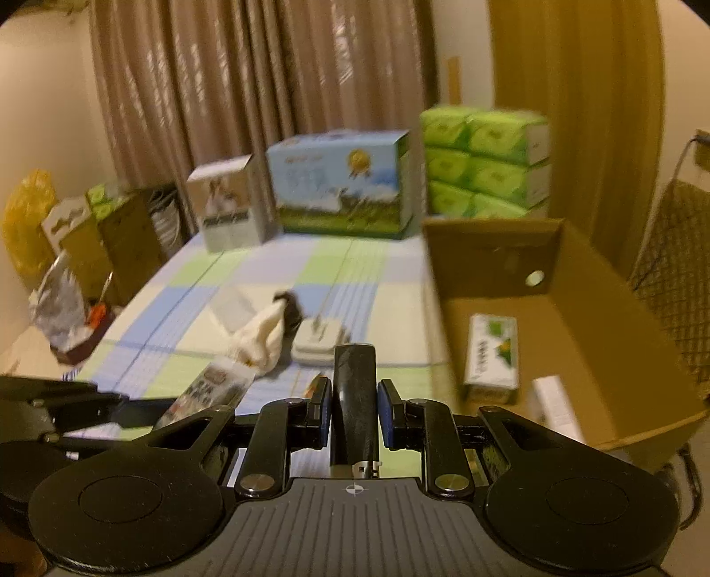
Q: I'm trying to figure out if the surface at 286,340 or the surface at 344,108 is closer to the camera. Which?
A: the surface at 286,340
Q: How much distance separates the camera from the surface at 350,492?
A: 56 millimetres
Q: What's the distance from my viewpoint to the surface at 472,387?
A: 329 millimetres
Q: Looking at this photo, is the surface at 331,87 or the surface at 191,234 farther from where the picture was taken?
A: the surface at 191,234
Q: Quick sanity check: the surface at 421,381 more than 300 millimetres out from the camera?
A: yes
